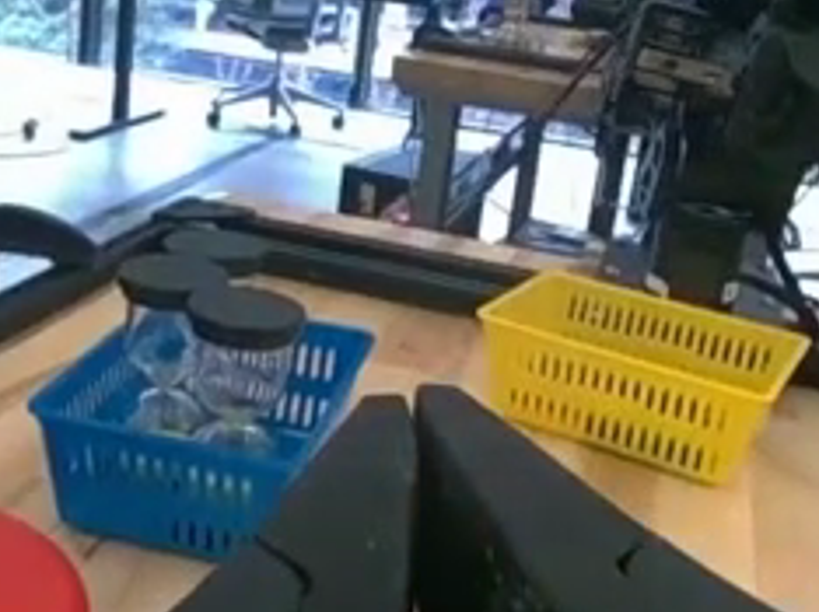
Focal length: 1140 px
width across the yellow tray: 14.2 cm
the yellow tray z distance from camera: 55.9 cm
